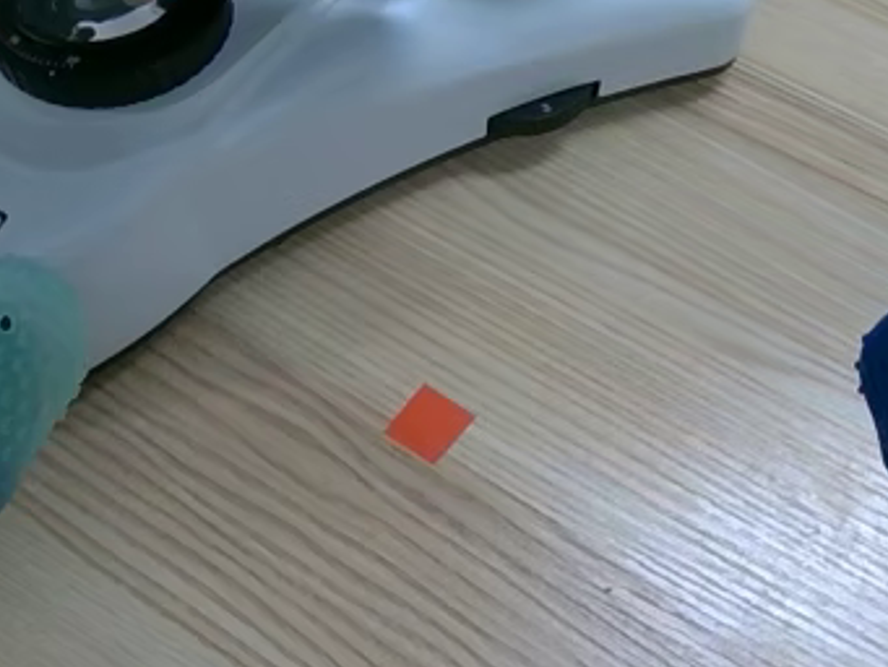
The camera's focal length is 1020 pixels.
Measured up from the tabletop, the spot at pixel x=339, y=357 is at 0.0cm.
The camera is 28.3cm above the tabletop.
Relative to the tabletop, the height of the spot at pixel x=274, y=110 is 6.3cm.
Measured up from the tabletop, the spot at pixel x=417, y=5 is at 6.1cm.
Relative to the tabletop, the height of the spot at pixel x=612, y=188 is 0.0cm.
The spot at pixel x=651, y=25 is 3.9cm above the tabletop.
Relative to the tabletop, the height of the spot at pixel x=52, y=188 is 6.2cm.
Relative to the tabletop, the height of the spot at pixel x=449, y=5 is 5.9cm.
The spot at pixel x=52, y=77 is 8.4cm above the tabletop.
